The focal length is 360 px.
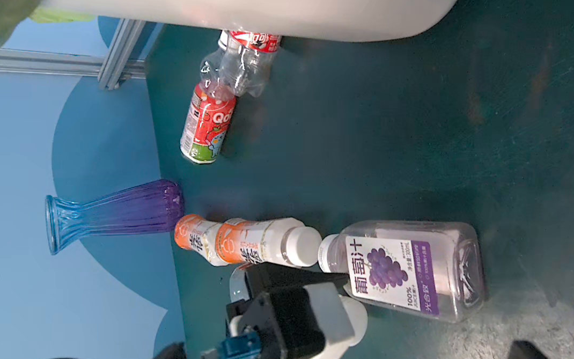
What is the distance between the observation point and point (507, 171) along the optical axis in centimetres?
24.1

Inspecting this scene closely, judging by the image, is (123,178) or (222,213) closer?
(222,213)

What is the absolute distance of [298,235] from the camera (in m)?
0.40

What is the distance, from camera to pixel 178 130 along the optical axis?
0.80 metres

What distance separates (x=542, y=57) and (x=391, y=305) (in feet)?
0.69

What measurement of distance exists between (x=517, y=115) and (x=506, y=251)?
9.4 centimetres

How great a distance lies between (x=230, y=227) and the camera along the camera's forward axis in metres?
0.52

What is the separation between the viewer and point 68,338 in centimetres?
83.2

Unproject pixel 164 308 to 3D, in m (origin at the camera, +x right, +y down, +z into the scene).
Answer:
(-0.272, 0.274, 0.906)

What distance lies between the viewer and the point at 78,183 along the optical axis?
0.88 metres

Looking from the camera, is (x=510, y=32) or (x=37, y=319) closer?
(x=510, y=32)

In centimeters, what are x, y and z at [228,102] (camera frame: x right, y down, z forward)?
(-8.2, -10.9, 55.1)

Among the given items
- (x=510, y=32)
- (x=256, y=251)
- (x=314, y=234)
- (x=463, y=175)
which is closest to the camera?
(x=510, y=32)

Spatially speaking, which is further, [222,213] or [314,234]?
[222,213]

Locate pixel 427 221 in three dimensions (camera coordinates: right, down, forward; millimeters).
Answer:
(124, 34, 304)

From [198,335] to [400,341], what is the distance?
1.884 ft

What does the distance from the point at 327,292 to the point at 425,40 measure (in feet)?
0.70

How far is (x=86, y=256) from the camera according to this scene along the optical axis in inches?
34.06

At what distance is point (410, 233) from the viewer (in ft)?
0.90

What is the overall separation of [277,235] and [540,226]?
0.26m

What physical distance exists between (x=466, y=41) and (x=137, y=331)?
0.89 m

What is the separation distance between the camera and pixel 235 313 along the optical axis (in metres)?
0.24

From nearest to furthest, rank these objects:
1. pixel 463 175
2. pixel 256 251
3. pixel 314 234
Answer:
pixel 463 175
pixel 314 234
pixel 256 251
